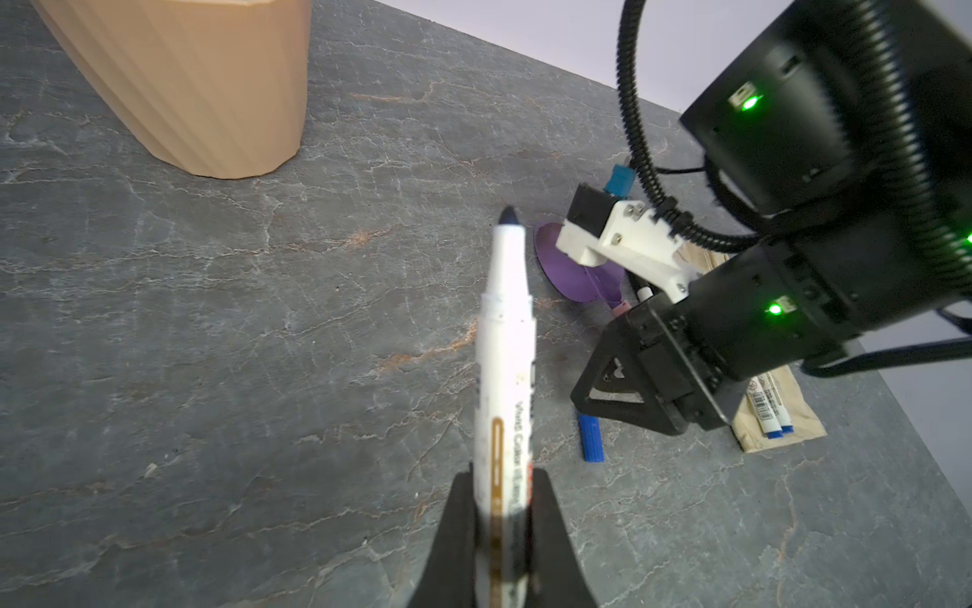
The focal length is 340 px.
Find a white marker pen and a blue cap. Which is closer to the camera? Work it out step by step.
White marker pen: pixel (508, 324), depth ≈ 7.1 cm
Blue cap: pixel (592, 444), depth ≈ 25.6 cm
Compare the depths: 7.1 < 25.6
Answer: white marker pen
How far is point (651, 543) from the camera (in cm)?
24.5
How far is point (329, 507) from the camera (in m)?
0.189
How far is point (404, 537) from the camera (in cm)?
19.4
